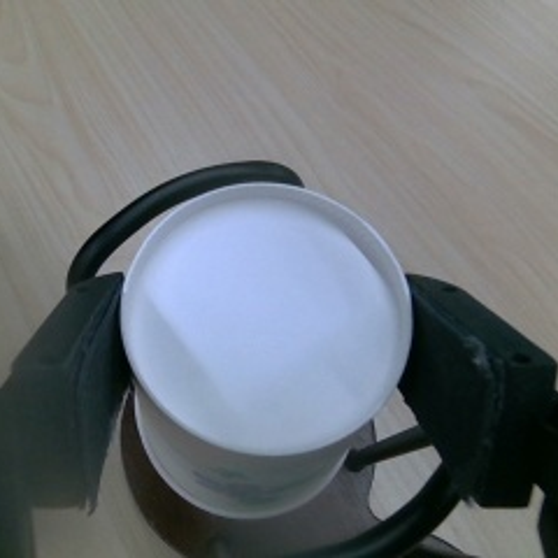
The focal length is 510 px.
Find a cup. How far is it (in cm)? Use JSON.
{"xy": [263, 319], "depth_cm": 8.7}
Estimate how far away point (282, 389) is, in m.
0.08
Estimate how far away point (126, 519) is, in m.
0.21
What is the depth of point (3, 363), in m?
0.24
